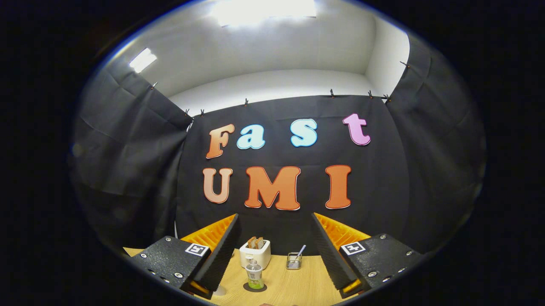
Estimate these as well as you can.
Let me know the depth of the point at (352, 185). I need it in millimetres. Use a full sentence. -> The distance from the camera to the point at (352, 185) is 674 millimetres.
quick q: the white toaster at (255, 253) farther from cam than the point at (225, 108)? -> nope
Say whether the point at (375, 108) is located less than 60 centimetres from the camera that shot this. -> nope
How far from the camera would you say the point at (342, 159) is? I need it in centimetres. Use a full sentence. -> Measured from the camera, the point at (342, 159) is 74 centimetres away.
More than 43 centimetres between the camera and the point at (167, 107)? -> yep
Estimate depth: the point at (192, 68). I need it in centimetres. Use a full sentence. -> The point at (192, 68) lies at roughly 156 centimetres from the camera.
